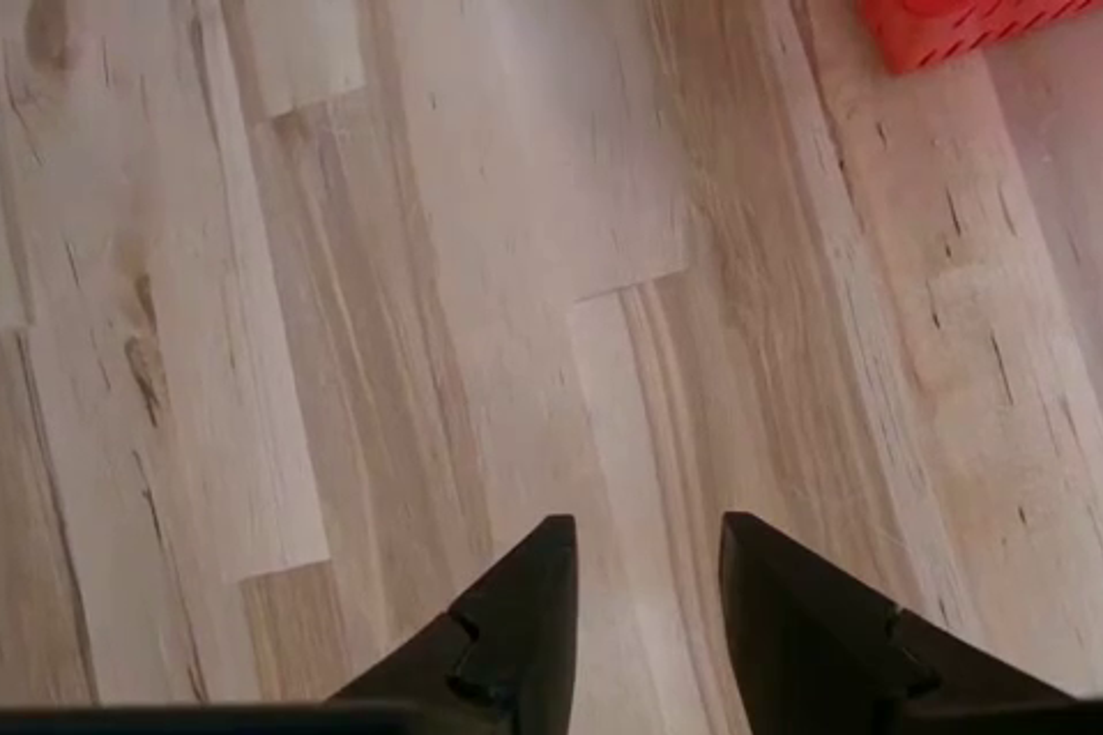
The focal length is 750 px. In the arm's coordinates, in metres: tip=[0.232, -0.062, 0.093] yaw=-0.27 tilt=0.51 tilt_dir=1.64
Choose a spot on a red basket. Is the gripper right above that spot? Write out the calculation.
Red basket: pixel (936, 42)
Where the gripper would land: (694, 528)
Error right in the image ≈ 0.065 m
Error up in the image ≈ 0.125 m
Image right, in the arm's axes = (cos(yaw), sin(yaw)) = (cos(-0.27), sin(-0.27)) = (0.964, -0.267)
Image up, in the arm's axes = (-sin(yaw), cos(yaw)) = (0.267, 0.964)
Move = error right × image right + error up × image up = 0.065 × (0.964, -0.267) + 0.125 × (0.267, 0.964) = (0.096, 0.103) m
New position = tip + move = (0.232, -0.062) + (0.096, 0.103) = (0.328, 0.041) m
Distance to move = √(0.096² + 0.103²) = 0.141 m
Lined up (within 0.02 m)? 0.141 ≥ 0.02, so no
